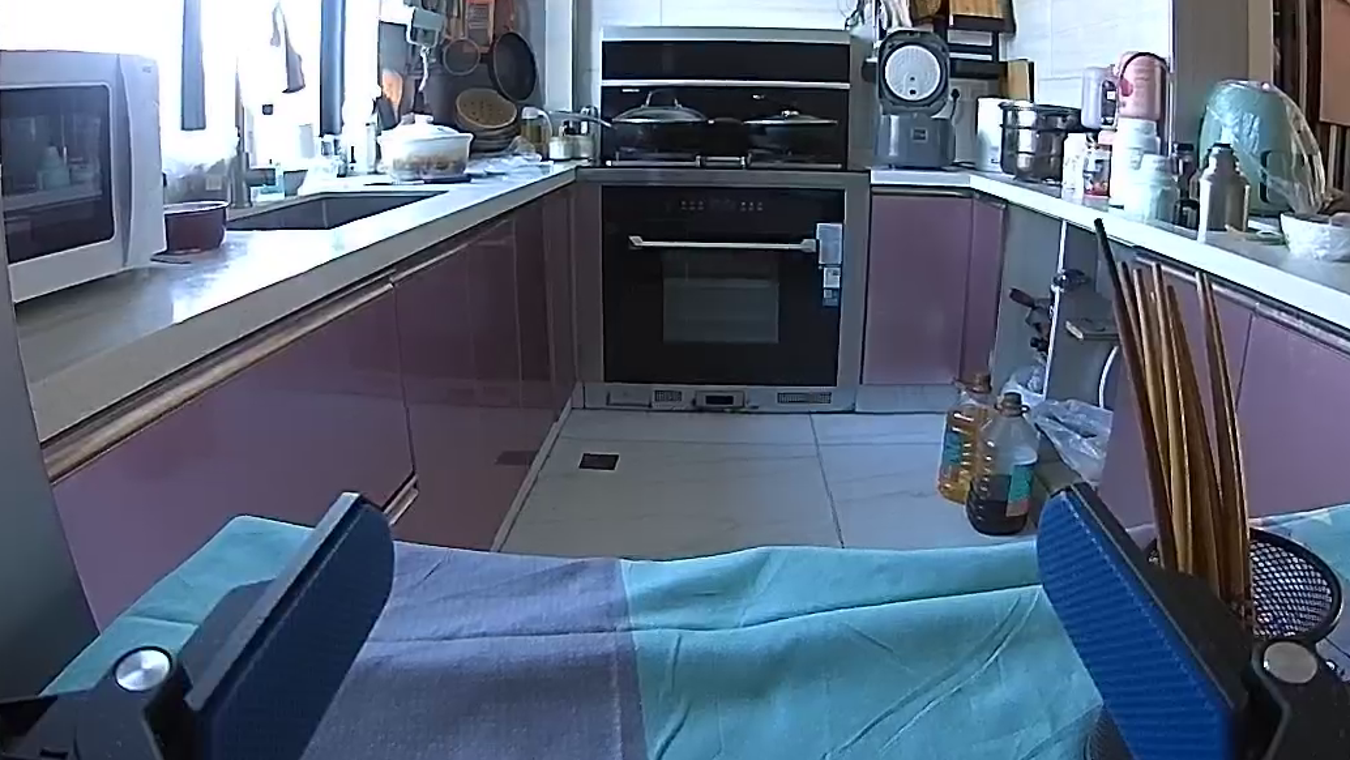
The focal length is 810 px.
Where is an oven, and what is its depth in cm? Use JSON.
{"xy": [722, 282], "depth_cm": 243.2}
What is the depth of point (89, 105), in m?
0.619
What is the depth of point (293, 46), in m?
1.256
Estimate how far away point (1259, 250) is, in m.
1.041
